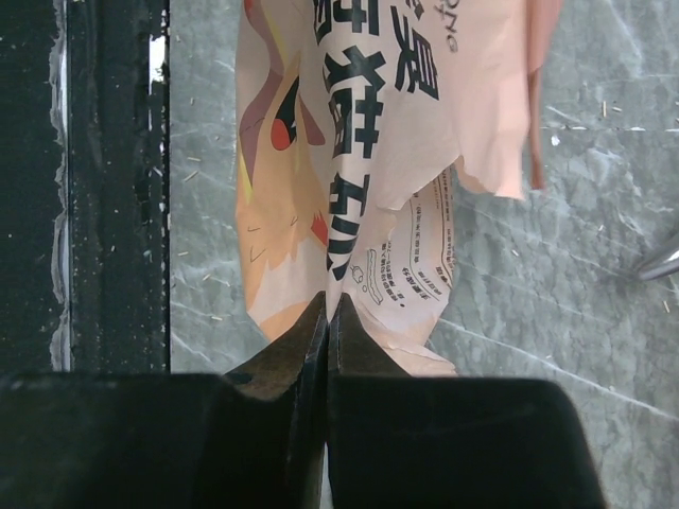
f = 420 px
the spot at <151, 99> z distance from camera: 0.268m.
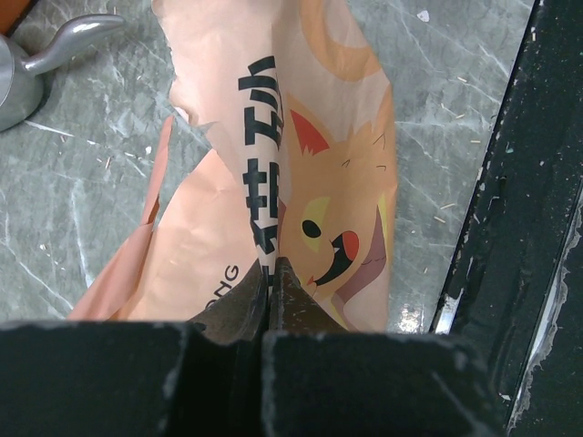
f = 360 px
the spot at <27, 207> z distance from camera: 0.315m.
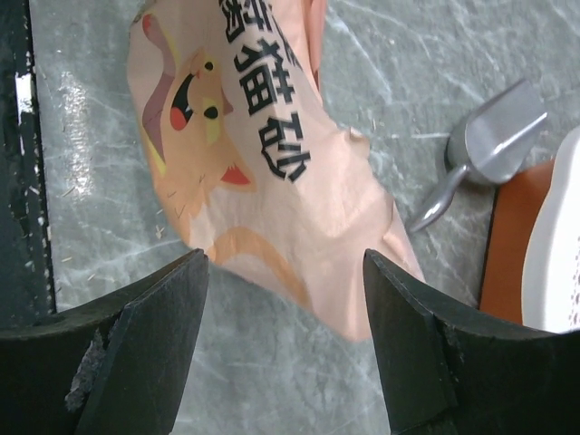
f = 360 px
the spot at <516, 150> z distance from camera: 0.388m.
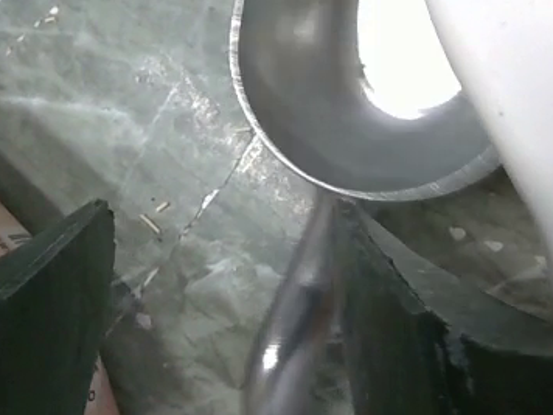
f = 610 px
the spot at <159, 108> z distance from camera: 0.222m.
